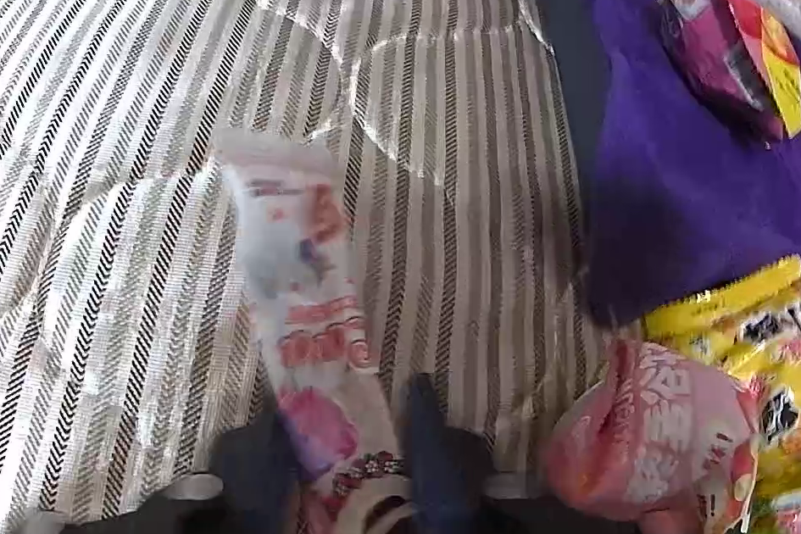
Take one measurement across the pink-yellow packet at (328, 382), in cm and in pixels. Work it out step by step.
Real size ≈ 2.1 cm
Edge pixels: (277, 395), (376, 372)
Size in the image = √((376 − 277)² + (395 − 372)²) = 102 px
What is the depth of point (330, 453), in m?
0.098
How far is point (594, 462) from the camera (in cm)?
10.1
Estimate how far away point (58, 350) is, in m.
0.116
